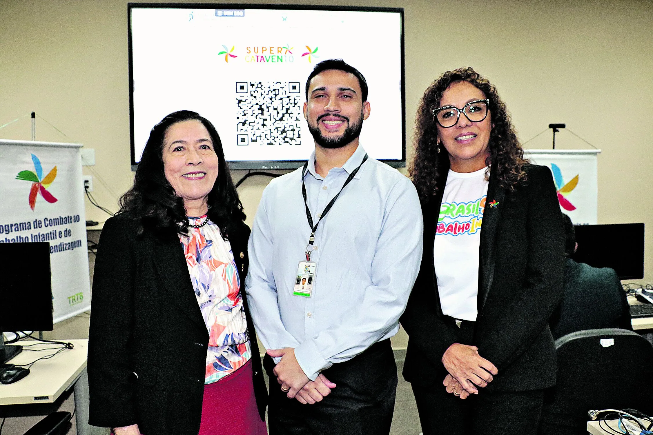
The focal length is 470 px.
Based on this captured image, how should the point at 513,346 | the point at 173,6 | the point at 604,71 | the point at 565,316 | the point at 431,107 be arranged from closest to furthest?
1. the point at 513,346
2. the point at 431,107
3. the point at 565,316
4. the point at 173,6
5. the point at 604,71

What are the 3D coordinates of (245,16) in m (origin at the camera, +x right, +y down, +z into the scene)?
(-0.63, -1.57, 3.66)

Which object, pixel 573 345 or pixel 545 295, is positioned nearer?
pixel 545 295

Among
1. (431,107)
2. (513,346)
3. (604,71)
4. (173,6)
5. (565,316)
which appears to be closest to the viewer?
(513,346)

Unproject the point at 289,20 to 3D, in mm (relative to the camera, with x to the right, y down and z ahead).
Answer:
(-288, -1549, 3693)

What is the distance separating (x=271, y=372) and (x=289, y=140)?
7.98 ft

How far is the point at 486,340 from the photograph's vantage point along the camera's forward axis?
1.50 metres

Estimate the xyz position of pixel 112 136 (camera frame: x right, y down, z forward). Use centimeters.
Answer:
(-170, -64, 374)

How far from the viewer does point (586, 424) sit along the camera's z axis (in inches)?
79.9

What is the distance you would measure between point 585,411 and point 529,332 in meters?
0.82

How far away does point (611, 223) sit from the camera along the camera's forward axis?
14.3 ft

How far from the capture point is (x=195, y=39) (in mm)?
3621

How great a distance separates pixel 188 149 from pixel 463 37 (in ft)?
10.6

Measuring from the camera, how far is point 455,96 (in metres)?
1.69

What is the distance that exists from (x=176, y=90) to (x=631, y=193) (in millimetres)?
4080

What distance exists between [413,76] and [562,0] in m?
1.51

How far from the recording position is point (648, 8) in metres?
4.23

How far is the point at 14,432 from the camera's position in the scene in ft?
9.05

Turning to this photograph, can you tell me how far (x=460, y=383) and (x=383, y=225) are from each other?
22.2 inches

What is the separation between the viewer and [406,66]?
13.0ft

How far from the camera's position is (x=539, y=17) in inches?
162

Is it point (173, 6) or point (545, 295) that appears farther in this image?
point (173, 6)

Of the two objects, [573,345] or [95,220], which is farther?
[95,220]
